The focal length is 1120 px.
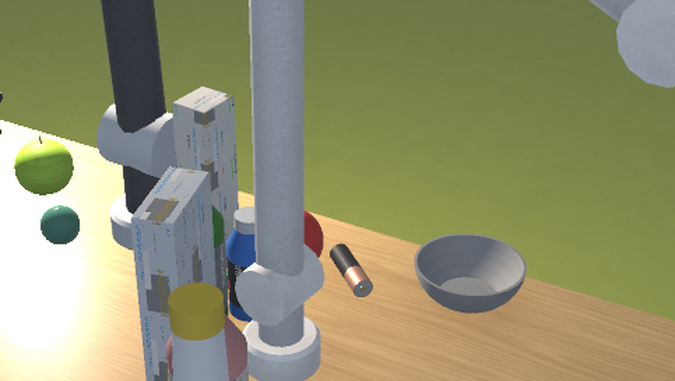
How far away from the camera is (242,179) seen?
2.793 metres

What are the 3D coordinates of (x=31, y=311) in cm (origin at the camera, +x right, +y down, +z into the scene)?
(-30.1, 12.0, 108.9)

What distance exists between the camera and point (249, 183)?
2776mm

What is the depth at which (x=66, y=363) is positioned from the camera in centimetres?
102.2

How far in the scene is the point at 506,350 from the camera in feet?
3.434

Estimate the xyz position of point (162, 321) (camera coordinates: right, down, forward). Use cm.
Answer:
(-14.6, 11.0, 92.9)

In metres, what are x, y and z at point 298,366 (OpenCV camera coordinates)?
(-0.035, 0.156, 0.988)

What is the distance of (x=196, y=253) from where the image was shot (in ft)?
3.087

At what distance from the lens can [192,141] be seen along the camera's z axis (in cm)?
107.2

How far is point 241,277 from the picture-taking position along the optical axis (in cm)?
96.3

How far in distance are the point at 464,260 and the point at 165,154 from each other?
32.4cm

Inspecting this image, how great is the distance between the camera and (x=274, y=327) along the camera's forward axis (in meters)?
0.981

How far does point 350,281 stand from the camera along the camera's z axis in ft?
3.661
